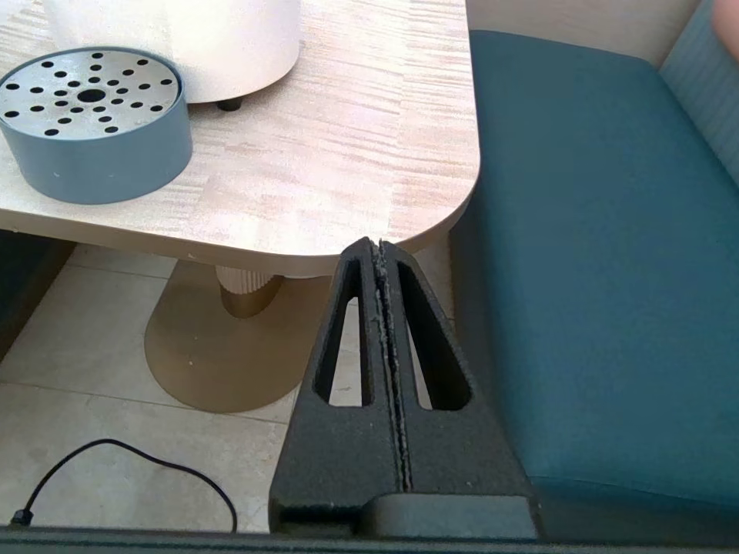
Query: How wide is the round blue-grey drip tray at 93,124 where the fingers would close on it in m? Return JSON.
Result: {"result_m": 0.112}
